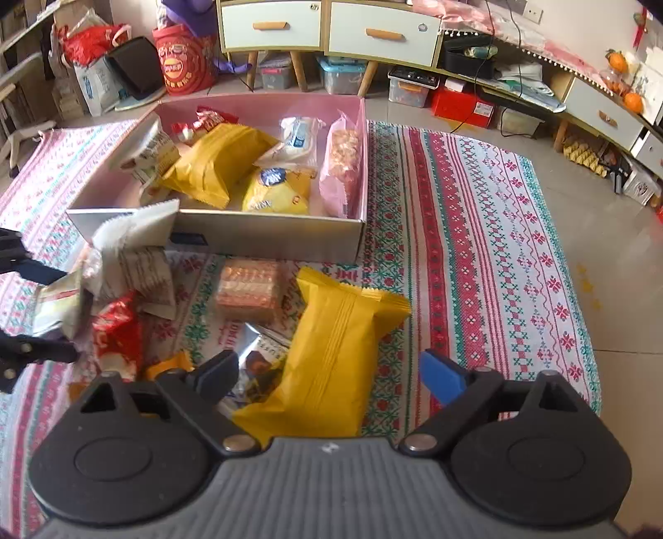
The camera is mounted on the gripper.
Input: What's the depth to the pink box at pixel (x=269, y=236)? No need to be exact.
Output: 20 centimetres
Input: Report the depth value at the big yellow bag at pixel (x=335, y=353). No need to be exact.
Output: 14 centimetres
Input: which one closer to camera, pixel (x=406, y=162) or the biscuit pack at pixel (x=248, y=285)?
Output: The biscuit pack at pixel (x=248, y=285)
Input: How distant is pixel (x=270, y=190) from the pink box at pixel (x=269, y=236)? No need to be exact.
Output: 4 centimetres
